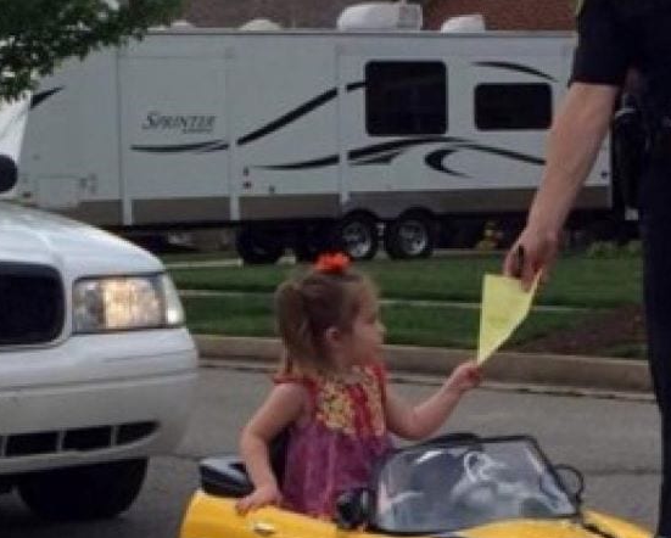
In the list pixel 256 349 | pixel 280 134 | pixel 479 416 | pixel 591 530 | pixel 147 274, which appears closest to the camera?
pixel 591 530

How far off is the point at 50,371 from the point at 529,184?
24883 mm

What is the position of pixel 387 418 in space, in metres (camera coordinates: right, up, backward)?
(0.13, -0.37, -6.13)

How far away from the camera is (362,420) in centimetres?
598

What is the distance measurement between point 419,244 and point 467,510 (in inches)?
1023

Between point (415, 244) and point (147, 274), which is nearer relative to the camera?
point (147, 274)

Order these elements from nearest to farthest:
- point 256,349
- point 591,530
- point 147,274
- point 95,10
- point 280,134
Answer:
point 591,530 < point 147,274 < point 256,349 < point 95,10 < point 280,134

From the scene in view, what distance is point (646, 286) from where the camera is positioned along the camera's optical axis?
618 cm

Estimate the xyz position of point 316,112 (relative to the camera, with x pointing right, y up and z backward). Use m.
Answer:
(-0.24, 1.92, -30.58)

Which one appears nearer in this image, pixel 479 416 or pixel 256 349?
pixel 479 416

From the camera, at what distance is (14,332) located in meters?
7.62

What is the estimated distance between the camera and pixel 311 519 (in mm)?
5606

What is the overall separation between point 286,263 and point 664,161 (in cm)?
2379

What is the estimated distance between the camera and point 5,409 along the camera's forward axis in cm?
744

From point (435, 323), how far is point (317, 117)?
1526 cm

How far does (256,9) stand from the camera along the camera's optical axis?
45072mm

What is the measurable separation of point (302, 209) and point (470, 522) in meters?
25.3

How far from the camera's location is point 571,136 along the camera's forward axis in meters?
5.99

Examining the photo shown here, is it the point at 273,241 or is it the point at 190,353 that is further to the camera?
the point at 273,241

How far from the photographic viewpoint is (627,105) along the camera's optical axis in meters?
6.18

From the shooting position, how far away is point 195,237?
35122 mm

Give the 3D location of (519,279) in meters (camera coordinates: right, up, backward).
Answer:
(0.42, -0.02, -5.75)

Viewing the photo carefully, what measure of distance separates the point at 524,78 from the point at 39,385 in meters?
24.9
